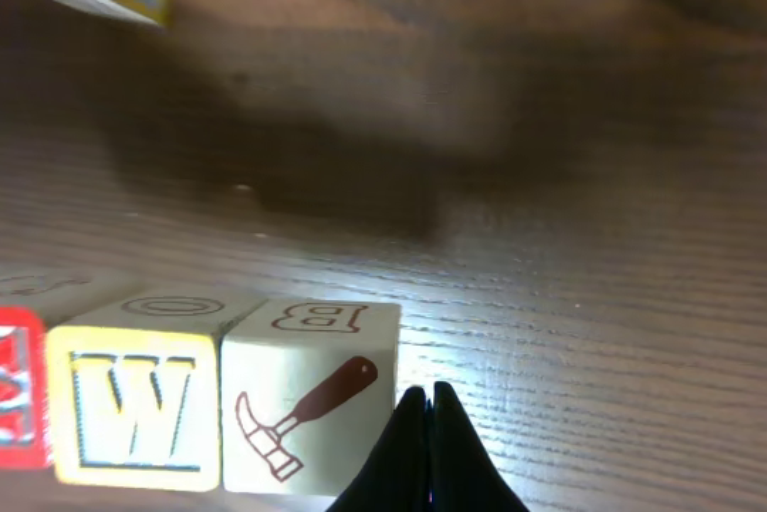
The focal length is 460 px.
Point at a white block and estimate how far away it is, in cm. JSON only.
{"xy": [307, 406], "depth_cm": 8.2}
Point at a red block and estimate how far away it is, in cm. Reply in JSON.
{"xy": [0, 391], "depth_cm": 8.6}
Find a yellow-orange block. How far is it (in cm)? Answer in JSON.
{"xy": [135, 406], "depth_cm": 8.3}
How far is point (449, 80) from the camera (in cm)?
13.9
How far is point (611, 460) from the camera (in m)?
0.152
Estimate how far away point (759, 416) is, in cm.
14.2
